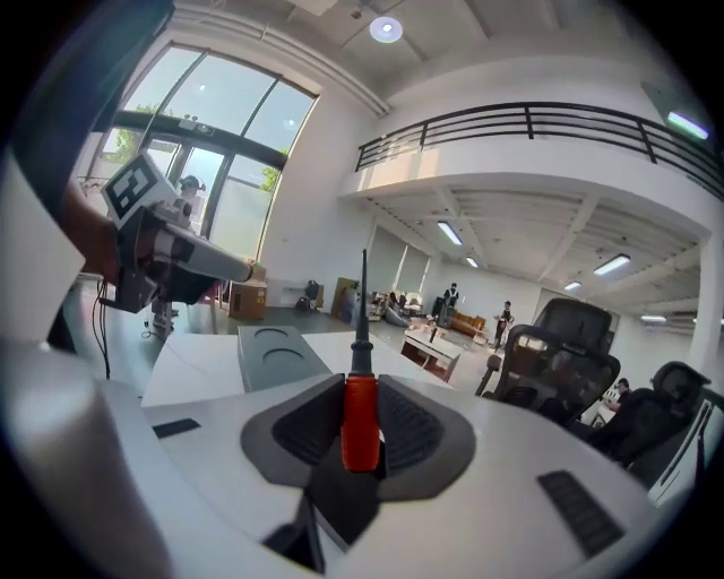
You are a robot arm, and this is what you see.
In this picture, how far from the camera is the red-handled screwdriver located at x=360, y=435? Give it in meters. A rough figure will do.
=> 0.09
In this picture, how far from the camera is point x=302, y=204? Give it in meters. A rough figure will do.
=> 2.87
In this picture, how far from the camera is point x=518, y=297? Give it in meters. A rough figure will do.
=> 4.26
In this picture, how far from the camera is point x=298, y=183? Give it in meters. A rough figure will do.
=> 2.69
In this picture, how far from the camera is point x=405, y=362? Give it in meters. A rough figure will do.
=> 0.60
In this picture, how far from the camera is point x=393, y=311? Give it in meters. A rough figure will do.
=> 5.19
